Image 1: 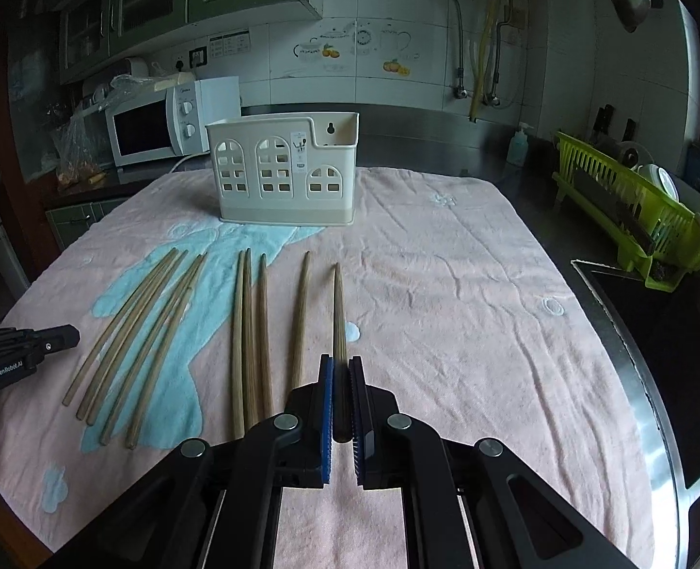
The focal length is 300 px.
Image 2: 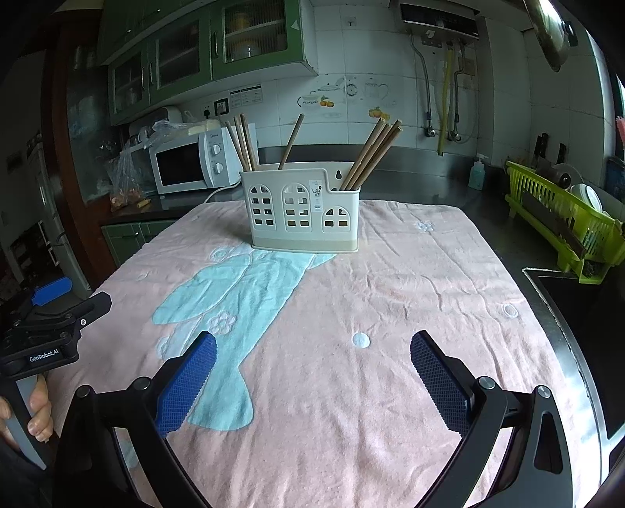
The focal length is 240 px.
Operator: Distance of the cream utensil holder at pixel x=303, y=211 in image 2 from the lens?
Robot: The cream utensil holder at pixel x=303, y=211 in image 2 sits about 37.4 centimetres away.
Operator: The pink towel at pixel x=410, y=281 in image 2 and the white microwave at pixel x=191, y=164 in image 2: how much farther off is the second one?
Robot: 51.5 centimetres more distance.
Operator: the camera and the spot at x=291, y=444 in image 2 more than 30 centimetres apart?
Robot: No.
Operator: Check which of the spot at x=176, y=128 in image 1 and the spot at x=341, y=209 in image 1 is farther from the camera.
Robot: The farther one is the spot at x=176, y=128 in image 1.
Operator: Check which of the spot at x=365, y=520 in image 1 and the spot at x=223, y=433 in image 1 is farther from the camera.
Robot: The spot at x=223, y=433 in image 1, it's more distant.
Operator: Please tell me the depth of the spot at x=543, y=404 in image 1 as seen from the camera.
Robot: Approximately 18.6 centimetres.
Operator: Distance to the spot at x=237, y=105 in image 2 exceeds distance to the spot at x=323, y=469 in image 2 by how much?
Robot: The spot at x=237, y=105 in image 2 is farther by 84.0 centimetres.
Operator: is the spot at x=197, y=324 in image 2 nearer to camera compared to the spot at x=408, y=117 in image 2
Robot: Yes.
